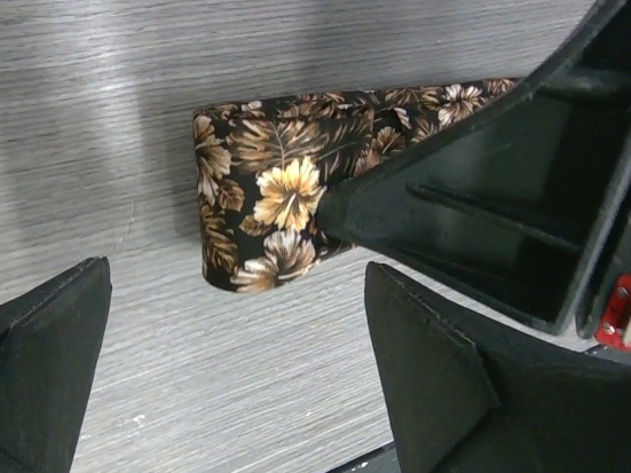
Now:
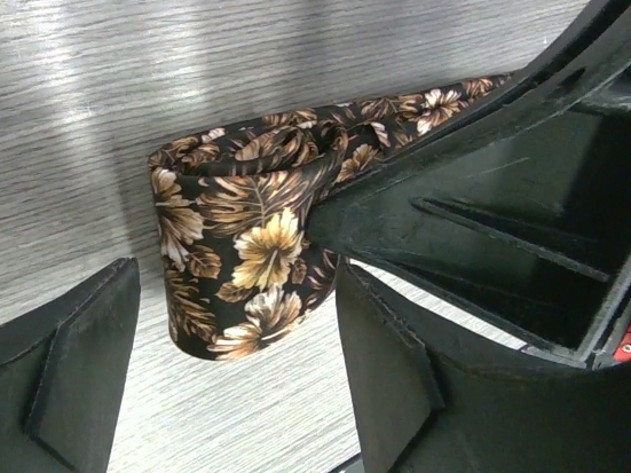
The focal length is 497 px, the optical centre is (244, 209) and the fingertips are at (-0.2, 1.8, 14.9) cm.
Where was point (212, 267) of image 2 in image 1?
[237, 200]
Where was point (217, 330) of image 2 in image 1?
[238, 261]
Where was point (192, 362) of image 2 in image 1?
[217, 293]
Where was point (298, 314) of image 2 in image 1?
[311, 261]
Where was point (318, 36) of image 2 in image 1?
[345, 29]
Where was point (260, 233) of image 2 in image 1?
[280, 174]
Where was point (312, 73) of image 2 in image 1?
[338, 62]
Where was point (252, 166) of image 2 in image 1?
[276, 120]
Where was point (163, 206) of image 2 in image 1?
[201, 148]
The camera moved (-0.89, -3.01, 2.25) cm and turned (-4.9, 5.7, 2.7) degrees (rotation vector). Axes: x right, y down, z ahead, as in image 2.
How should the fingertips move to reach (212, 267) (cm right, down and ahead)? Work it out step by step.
In image 1: (237, 200)
Lens distortion: small
Corrected for the turn = (237, 200) rotated by (4.9, -5.7, -2.7) degrees = (186, 159)
Disparity in y = 159 − 267 = -108 px
Pixels from centre = 159 − 209 = -50 px
Depth = (focal length × move down − pixels from centre × move ahead) ÷ disparity = (497 × (-3.01) − (-50) × 2.25) ÷ (-108) = (-1495.97 − (-112.5)) ÷ (-108) = -1383.47 ÷ (-108) = 12.8 cm
Right of the camera = (x − centre x) × depth ÷ focal length = (212 − 244) × 12.8 ÷ 497 = -0.8 cm
Down from the camera = (y − centre y) × depth ÷ focal length = (267 − 209) × 12.8 ÷ 497 = 1.5 cm
Offset = (right, down, depth) − fingertips = (-0.8, 1.5, 12.8) − (-0.2, 1.8, 14.9) = (-0.6, -0.3, -2.1) cm
Would closing now pinch that exact spot? maybe
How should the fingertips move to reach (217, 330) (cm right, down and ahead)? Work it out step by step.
In image 1: (238, 261)
Lens distortion: small
Corrected for the turn = (238, 261) rotated by (4.9, -5.7, -2.7) degrees = (190, 220)
Disparity in y = 220 − 330 = -110 px
Pixels from centre = 220 − 209 = 11 px
Depth = (focal length × move down − pixels from centre × move ahead) ÷ disparity = (497 × (-3.01) − 11 × 2.25) ÷ (-110) = (-1495.97 − 24.75) ÷ (-110) = -1520.72 ÷ (-110) = 13.8 cm
Right of the camera = (x − centre x) × depth ÷ focal length = (217 − 244) × 13.8 ÷ 497 = -0.7 cm
Down from the camera = (y − centre y) × depth ÷ focal length = (330 − 209) × 13.8 ÷ 497 = 3.4 cm
Offset = (right, down, depth) − fingertips = (-0.7, 3.4, 13.8) − (-0.2, 1.8, 14.9) = (-0.5, 1.6, -1.1) cm
Would closing now pinch that exact spot? yes
